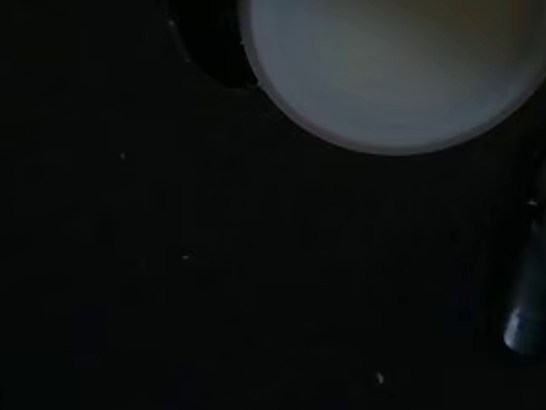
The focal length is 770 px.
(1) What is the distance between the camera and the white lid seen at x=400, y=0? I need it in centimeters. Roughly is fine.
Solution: 8 cm
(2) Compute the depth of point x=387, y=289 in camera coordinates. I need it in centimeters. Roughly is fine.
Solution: 55 cm
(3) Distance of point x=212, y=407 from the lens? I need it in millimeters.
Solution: 559 mm
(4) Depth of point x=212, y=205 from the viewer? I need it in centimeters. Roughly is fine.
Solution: 59 cm
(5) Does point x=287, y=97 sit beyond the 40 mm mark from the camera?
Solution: yes
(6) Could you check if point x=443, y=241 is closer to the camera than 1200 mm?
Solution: yes
